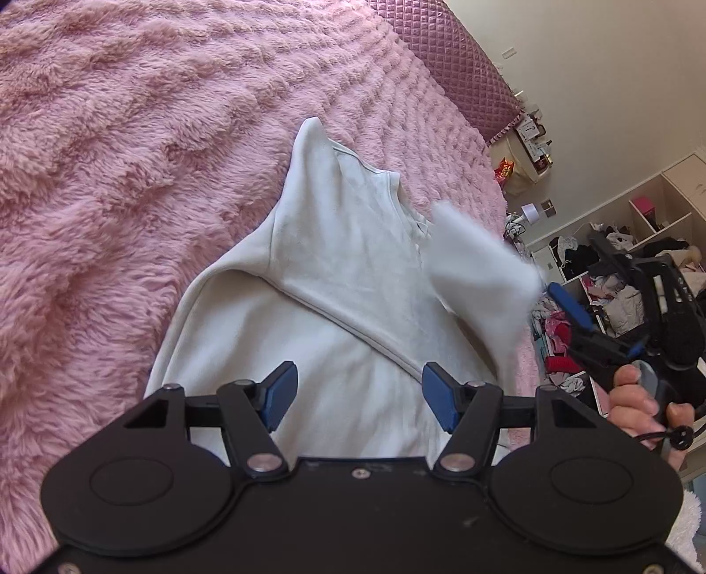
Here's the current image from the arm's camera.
**Where in the image can you see a white long-sleeved shirt?**
(344, 283)

**How far off is point (361, 410) from whoever took this picture, in cm?**
22.7 cm

**Point to the fluffy pink blanket.**
(133, 155)

**Depth to the quilted purple headboard, please. Measure in cm.**
141.0 cm

